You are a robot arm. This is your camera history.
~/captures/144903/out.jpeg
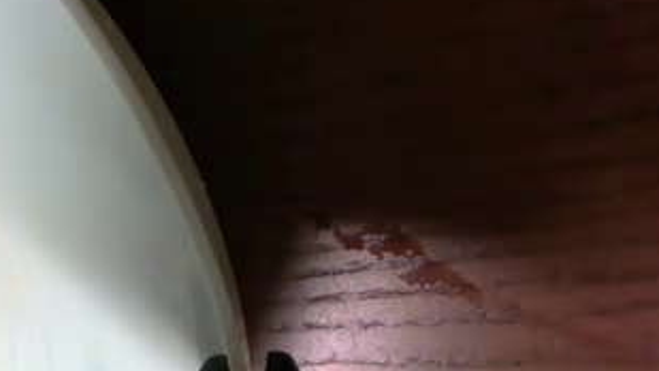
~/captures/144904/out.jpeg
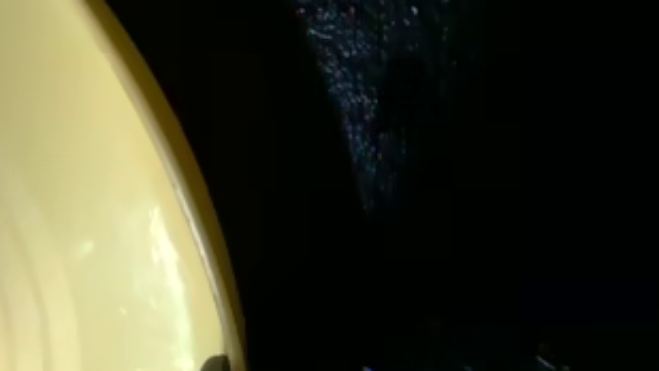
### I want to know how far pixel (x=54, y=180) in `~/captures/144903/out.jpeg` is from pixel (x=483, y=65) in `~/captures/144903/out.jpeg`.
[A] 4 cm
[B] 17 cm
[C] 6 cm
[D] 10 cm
[C] 6 cm

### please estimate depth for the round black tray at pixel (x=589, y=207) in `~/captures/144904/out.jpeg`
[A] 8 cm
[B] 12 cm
[A] 8 cm

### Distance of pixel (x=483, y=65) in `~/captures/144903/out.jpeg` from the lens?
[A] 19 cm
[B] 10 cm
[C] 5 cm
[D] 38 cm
[B] 10 cm

